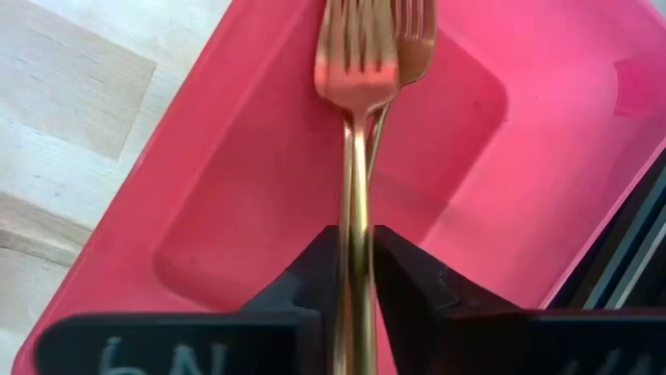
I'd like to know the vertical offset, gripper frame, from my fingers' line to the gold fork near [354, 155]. Up: 2.4 centimetres.
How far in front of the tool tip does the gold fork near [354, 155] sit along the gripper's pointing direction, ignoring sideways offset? 1.9 centimetres.
